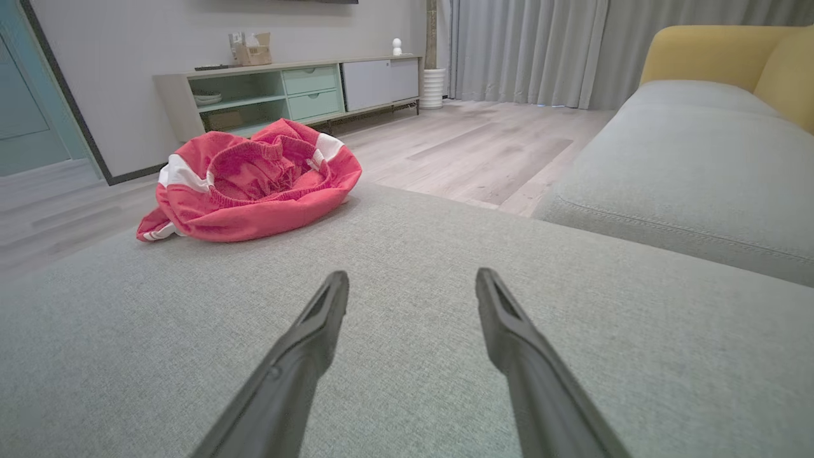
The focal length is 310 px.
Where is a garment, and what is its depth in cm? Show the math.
Position in the image: (251, 182)
Opposite edges: (156, 199), (357, 162)
Span in the image = sqrt((357 - 156)**2 + (199 - 162)**2) = 204 px
Real span ~ 24.1 cm
Depth = focal length * real span / span in the image = 310 * 24.1 / 204 = 36.6 cm
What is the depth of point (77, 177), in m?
1.853
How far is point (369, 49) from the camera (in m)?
2.695
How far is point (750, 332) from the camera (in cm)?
20.3
